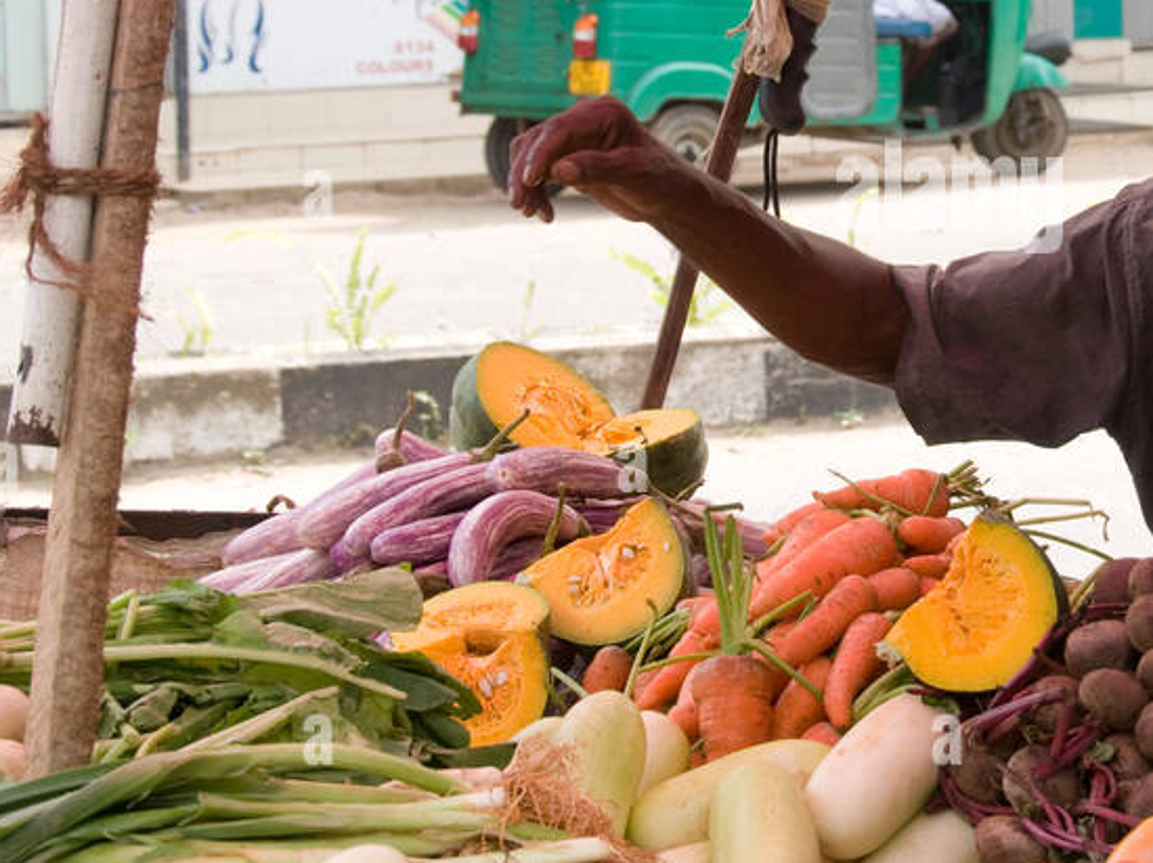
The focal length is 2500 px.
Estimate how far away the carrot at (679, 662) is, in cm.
303.9
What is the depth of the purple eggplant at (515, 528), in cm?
366.4
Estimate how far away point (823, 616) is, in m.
3.006
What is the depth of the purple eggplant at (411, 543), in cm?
370.9
